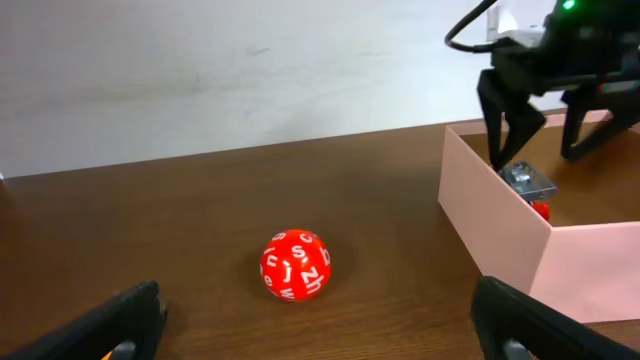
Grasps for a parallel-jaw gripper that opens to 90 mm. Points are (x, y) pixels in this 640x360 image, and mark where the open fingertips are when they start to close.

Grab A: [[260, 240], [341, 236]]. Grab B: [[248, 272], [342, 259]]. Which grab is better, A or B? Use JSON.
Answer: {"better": "B", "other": "misses"}

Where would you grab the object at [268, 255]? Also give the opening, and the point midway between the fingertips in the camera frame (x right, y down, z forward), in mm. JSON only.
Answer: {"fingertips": [[255, 272], [336, 263]], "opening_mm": 74, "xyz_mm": [-23, 78, 292]}

